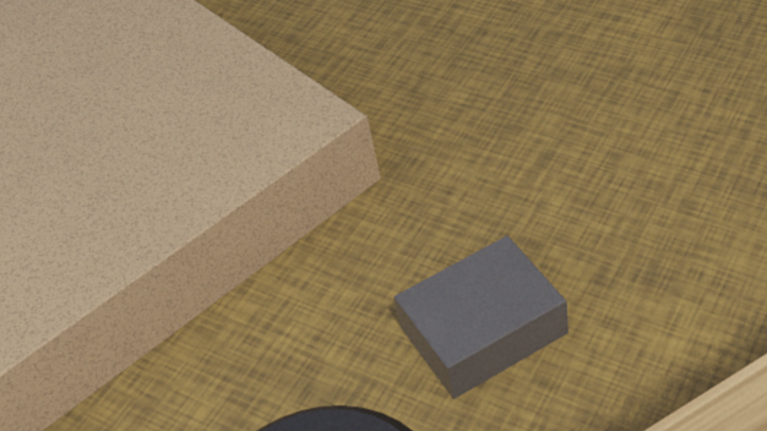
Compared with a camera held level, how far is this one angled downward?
47 degrees
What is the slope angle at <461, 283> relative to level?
0 degrees
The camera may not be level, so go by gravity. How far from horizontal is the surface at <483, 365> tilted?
90 degrees
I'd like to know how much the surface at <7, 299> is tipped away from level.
0 degrees
